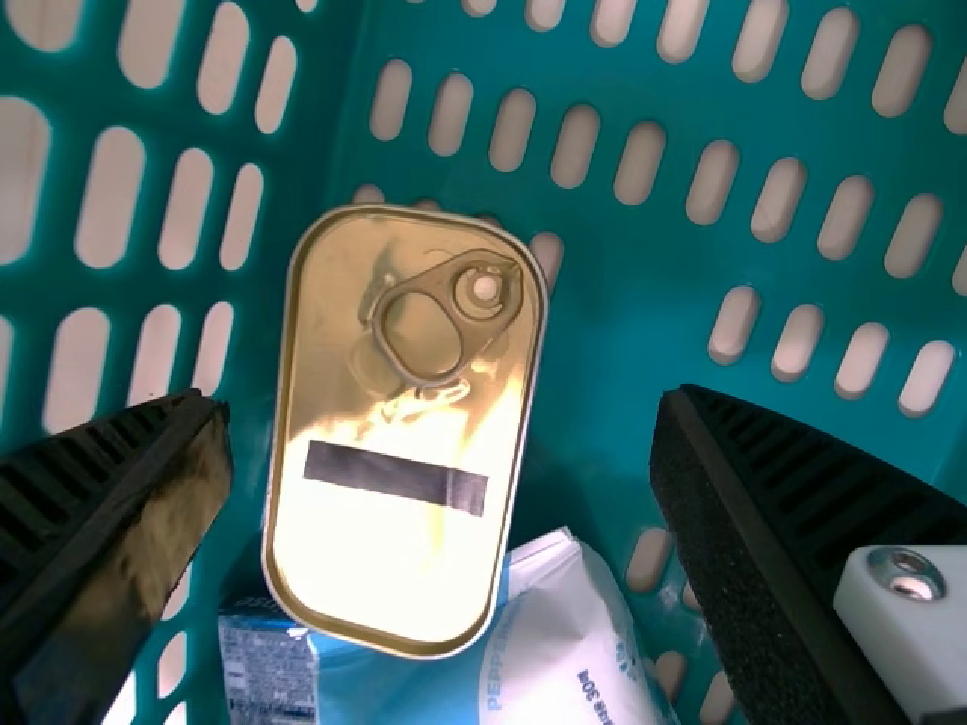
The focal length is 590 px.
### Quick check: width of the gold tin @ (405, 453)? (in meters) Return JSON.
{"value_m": 0.057}

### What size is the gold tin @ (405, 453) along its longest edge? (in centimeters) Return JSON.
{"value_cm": 10.2}

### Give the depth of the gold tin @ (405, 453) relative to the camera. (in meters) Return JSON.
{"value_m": 0.134}

